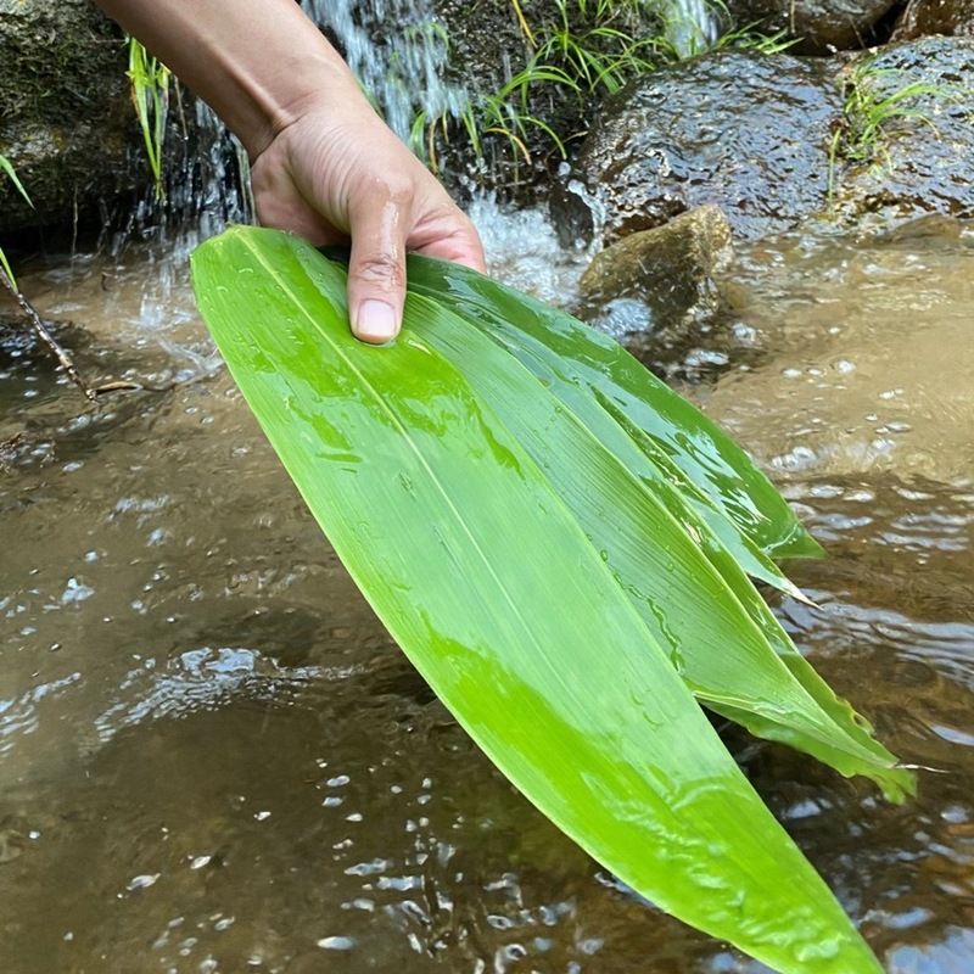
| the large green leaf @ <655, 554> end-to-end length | 31.3 centimetres |
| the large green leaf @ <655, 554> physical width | 7.6 centimetres |
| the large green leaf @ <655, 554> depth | 56.1 centimetres |
